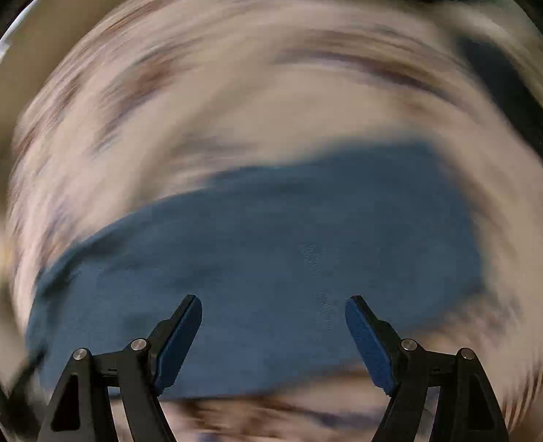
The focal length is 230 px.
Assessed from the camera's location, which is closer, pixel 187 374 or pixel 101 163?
pixel 187 374

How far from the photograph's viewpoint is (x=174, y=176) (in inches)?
6.35

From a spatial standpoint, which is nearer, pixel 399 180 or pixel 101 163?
pixel 399 180

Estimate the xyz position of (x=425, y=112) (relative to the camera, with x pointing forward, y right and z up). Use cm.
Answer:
(13.6, 12.5, 9.2)

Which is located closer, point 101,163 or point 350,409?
point 350,409

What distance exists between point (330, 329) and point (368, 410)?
8.6cm

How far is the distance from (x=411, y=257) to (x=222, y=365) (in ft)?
0.484

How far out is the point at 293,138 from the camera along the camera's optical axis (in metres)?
0.149

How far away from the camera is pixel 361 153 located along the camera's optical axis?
0.142m

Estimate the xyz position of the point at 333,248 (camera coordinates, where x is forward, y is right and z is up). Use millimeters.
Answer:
(134, 38, -17)

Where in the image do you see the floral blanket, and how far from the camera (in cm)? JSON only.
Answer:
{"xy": [238, 100], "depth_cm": 16.2}

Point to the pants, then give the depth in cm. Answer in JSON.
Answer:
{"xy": [275, 268], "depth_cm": 13.7}

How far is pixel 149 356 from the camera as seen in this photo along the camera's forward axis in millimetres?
58

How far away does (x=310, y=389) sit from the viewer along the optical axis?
12.3 centimetres

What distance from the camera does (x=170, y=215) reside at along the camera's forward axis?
0.156 m

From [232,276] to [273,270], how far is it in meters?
0.028

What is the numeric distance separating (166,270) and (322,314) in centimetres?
11.4

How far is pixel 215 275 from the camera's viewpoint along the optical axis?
0.145 metres

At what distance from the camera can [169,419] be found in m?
0.132
